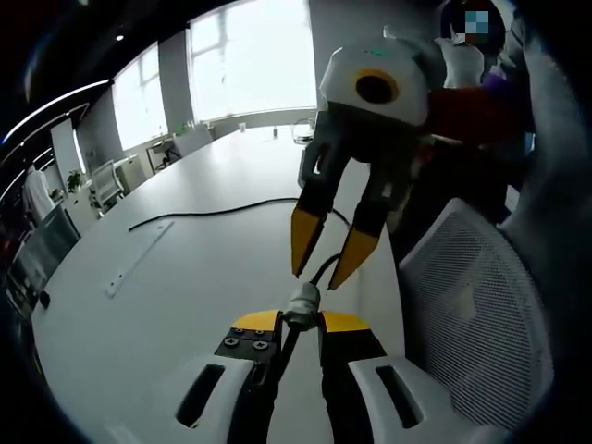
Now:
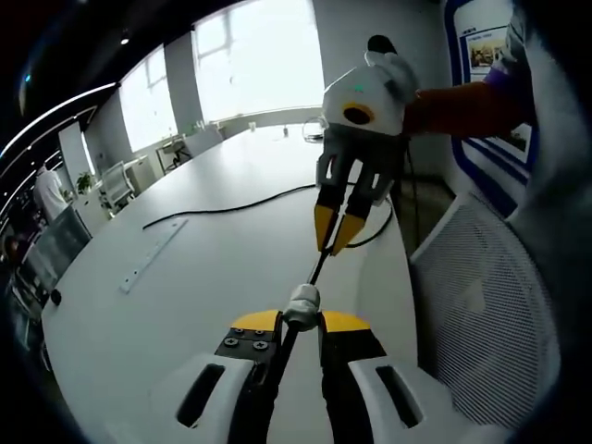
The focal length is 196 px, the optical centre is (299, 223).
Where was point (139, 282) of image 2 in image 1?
[124, 286]
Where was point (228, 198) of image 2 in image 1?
[216, 200]
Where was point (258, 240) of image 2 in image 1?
[244, 245]
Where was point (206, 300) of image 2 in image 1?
[192, 305]
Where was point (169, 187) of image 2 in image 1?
[157, 188]
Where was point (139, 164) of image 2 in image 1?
[129, 163]
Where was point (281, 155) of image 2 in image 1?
[270, 157]
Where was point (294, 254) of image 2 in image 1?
[281, 260]
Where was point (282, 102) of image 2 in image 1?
[273, 103]
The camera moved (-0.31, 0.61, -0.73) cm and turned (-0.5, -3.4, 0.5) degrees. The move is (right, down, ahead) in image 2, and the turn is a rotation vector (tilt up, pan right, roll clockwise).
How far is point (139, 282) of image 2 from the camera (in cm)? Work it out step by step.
In image 1: (124, 286)
Lens distortion: too large to triangulate
Depth: about 33.2 cm
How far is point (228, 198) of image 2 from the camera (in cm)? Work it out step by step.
In image 1: (216, 200)
Lens distortion: too large to triangulate
Depth: about 60.3 cm
